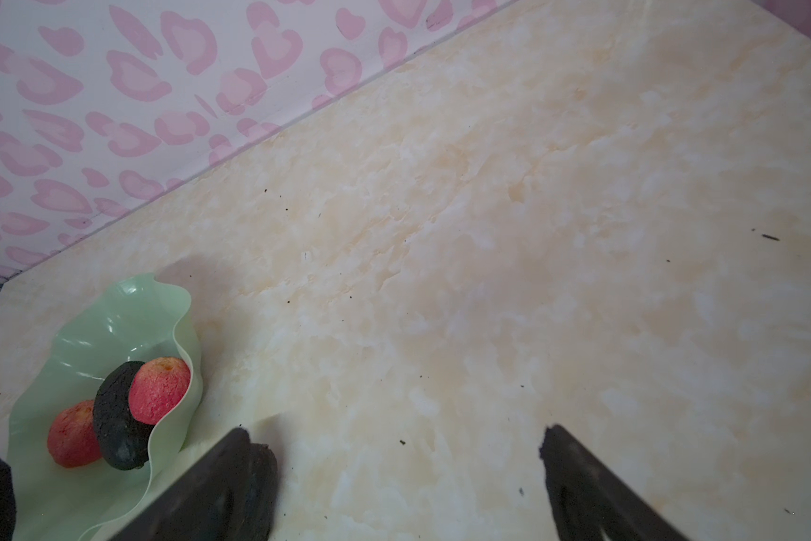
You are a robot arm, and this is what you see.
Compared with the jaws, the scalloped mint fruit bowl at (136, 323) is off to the left.
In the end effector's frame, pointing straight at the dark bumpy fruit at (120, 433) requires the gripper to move down.
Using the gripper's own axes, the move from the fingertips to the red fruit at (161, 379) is 19.6 cm to the left, 11.9 cm down and 14.2 cm forward.
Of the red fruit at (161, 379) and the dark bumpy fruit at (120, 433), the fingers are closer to the red fruit.
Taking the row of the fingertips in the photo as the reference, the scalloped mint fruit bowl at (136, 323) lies above it.
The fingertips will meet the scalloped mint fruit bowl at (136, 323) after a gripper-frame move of 28.4 cm to the left, 12.8 cm down and 23.1 cm forward.
